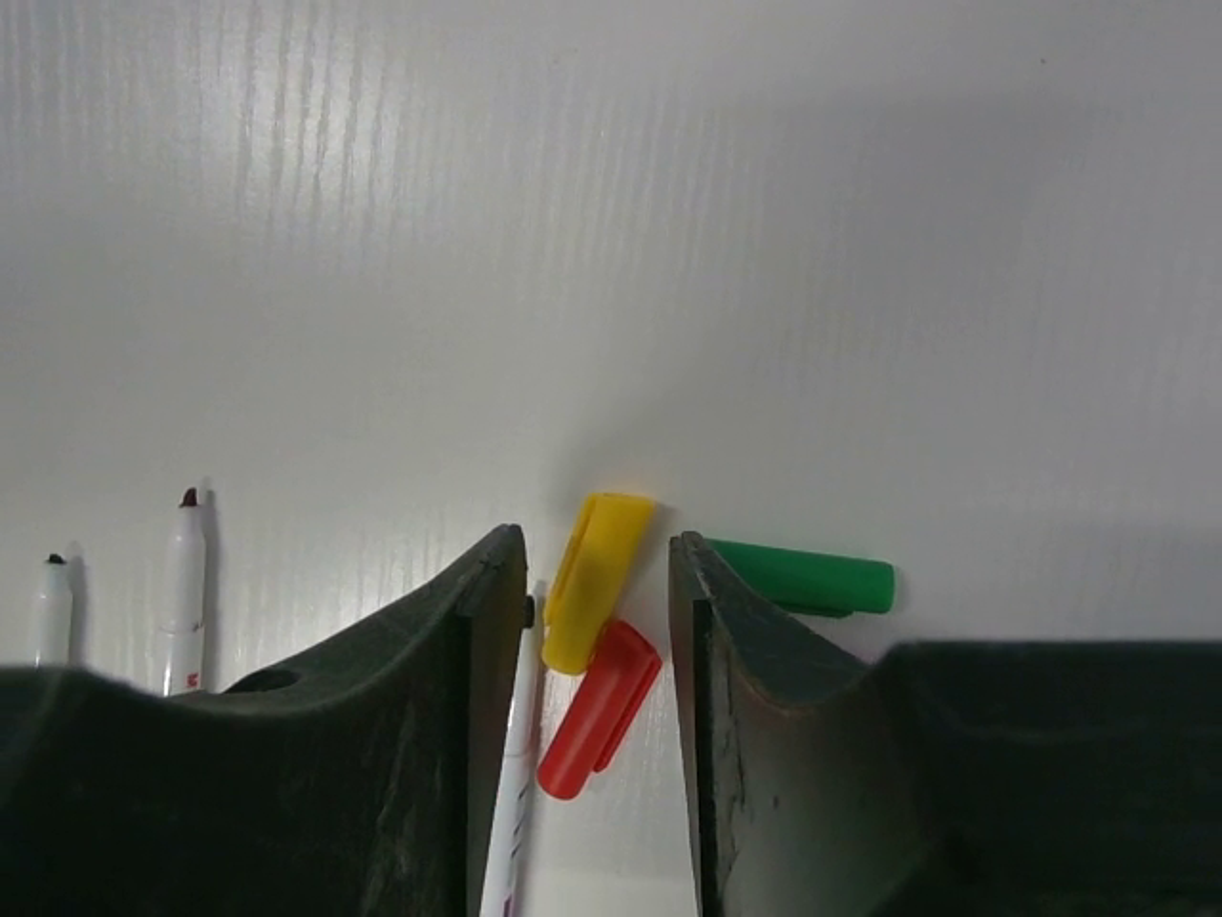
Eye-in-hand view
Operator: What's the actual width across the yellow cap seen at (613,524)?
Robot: ~14 millimeters
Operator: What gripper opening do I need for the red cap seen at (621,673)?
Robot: ~14 millimeters
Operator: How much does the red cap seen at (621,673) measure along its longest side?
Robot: ~42 millimeters
